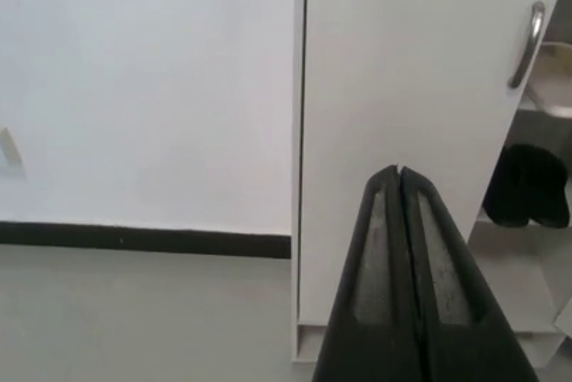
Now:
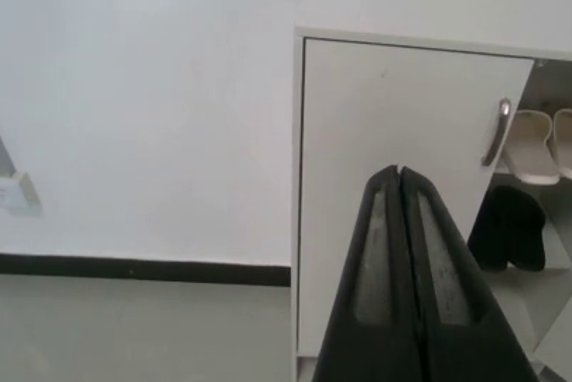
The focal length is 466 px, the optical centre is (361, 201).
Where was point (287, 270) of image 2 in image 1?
[287, 240]
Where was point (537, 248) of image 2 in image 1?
[559, 206]
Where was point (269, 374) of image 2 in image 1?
[267, 348]
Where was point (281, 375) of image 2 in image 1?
[281, 350]
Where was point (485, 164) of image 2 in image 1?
[512, 87]
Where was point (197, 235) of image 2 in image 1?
[190, 200]
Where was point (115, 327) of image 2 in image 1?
[102, 298]
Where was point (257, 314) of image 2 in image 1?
[255, 286]
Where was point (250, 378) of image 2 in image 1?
[248, 352]
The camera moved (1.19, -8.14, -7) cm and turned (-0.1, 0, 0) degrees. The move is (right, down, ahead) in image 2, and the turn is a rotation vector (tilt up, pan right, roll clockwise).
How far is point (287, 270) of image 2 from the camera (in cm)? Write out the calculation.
Same point in image 1: (287, 240)
Lens distortion: small
Corrected for the turn = (287, 240) rotated by (0.1, 0, 0) degrees = (287, 239)
Parallax in y = 239 − 270 = -31 px
Pixels from centre = 239 − 201 = 38 px
Depth = (focal length × move down − pixels from centre × move ahead) / parallax = (466 × (-8.14) − 38 × (-7)) / (-31) = (-3793.24 − (-266)) / (-31) = -3527.24 / (-31) = 113.8 cm
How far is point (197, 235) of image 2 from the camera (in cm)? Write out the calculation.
Same point in image 1: (190, 200)
Lens distortion: small
Corrected for the turn = (190, 200) rotated by (0.1, 0, 0) degrees = (190, 199)
Parallax in y = 199 − 235 = -36 px
Pixels from centre = 199 − 201 = -2 px
Depth = (focal length × move down − pixels from centre × move ahead) / parallax = (466 × (-8.14) − (-2) × (-7)) / (-36) = (-3793.24 − 14) / (-36) = -3807.24 / (-36) = 105.8 cm
